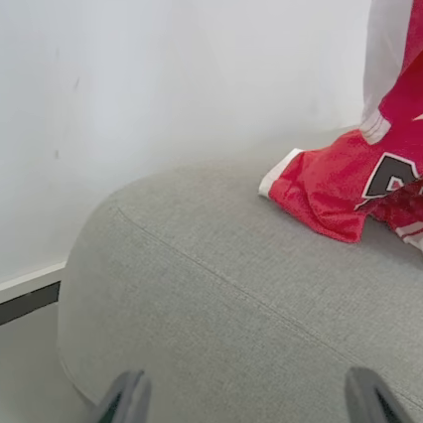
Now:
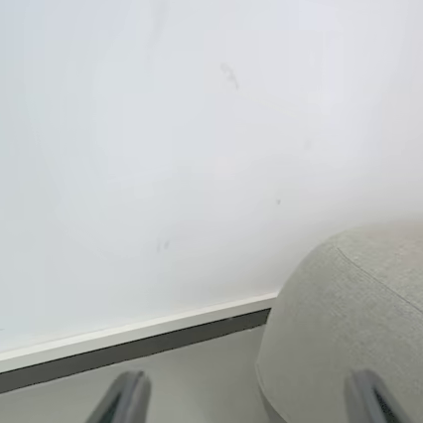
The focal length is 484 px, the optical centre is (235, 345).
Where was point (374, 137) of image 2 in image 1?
[158, 73]
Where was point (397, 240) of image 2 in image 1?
[183, 193]
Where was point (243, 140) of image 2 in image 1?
out of view
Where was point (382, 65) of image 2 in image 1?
out of view
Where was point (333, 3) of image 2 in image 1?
out of view
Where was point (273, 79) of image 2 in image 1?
[16, 4]
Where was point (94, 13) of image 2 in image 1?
out of view
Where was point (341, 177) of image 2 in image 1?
[128, 120]
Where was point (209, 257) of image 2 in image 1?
out of view
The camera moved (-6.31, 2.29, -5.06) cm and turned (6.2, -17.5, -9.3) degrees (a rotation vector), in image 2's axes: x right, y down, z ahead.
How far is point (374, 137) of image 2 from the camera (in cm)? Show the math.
In image 1: (158, 73)
Lens distortion: too large to triangulate
Estimated depth ≈ 82.6 cm
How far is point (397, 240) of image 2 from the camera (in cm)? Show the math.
In image 1: (183, 193)
Lens distortion: small
With the camera's turn undone = (183, 193) rotated by (-6.2, 17.5, 9.3) degrees = (352, 252)
Parallax in x = 352 − 397 = -45 px
Pixels from centre = 352 − 235 = 117 px
Depth = (focal length × move right − pixels from centre × move ahead) ÷ parallax = (484 × (-6.31) − 117 × (-5.06)) ÷ (-45) = (-3054.04 − (-592.02)) ÷ (-45) = -2462.02 ÷ (-45) = 54.7 cm
